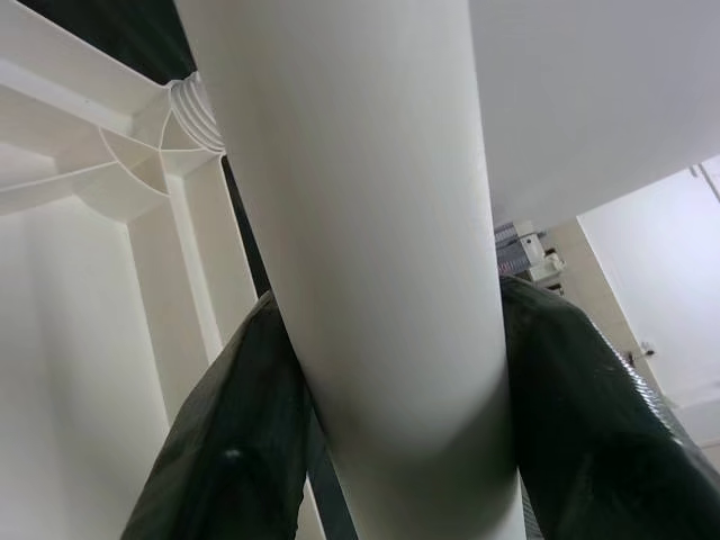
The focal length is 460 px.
3D dist pixel (386, 429) to pixel (159, 244) ... 0.23 m
sensor-to-pixel (242, 136) distance ... 0.06 m
sensor-to-pixel (386, 429) distance ... 0.07 m
pixel (356, 210) distance to camera ... 0.06 m
pixel (404, 428) range from camera ... 0.07 m
sensor-to-pixel (152, 360) distance ... 0.24 m
